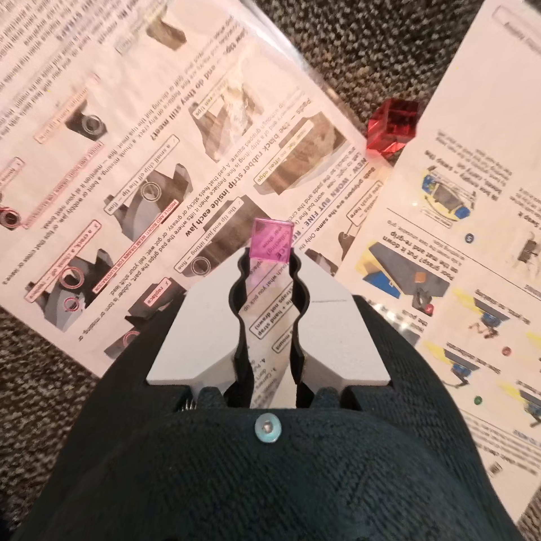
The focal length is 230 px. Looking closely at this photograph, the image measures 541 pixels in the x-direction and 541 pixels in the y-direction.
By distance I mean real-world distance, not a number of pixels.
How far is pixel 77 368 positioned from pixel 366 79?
0.319 m

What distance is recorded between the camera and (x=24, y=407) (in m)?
0.176

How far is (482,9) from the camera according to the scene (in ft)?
0.590

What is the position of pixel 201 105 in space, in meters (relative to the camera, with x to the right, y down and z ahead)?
(-0.052, -0.123, 0.169)

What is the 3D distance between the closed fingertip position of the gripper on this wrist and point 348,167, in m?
0.098

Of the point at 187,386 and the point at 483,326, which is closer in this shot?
the point at 187,386

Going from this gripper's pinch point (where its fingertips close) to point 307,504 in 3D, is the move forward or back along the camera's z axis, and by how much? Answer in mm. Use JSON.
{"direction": "back", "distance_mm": 113}

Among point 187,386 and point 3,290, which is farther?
point 3,290

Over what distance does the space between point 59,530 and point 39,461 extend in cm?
23.2

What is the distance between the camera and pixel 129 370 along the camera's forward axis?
66mm

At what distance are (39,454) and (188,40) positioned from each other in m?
0.336

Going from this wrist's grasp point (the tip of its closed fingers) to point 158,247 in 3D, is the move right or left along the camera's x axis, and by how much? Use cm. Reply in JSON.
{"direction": "left", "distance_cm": 8.6}

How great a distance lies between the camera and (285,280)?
18.5 centimetres

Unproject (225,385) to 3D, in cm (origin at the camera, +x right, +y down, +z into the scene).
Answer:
(-1.4, 3.7, 7.3)

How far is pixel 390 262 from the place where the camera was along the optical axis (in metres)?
0.192

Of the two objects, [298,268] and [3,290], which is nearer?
[298,268]

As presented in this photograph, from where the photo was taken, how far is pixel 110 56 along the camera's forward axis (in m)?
0.161

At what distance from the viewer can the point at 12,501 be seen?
0.180 m

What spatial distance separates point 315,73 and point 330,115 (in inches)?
1.27

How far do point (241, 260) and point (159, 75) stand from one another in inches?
6.20

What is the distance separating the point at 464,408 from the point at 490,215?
17.5cm

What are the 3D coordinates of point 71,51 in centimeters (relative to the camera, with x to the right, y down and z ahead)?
(-13.9, -15.3, 15.9)

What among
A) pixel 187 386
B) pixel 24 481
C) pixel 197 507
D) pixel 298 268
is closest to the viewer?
pixel 197 507

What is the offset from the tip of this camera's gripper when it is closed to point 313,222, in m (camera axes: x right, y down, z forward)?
(0.035, -0.026, 0.030)

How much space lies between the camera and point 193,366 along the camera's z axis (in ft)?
0.220

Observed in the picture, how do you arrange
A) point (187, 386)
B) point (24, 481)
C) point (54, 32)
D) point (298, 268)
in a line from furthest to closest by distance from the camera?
1. point (24, 481)
2. point (54, 32)
3. point (298, 268)
4. point (187, 386)

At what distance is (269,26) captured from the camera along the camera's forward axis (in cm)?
16.8
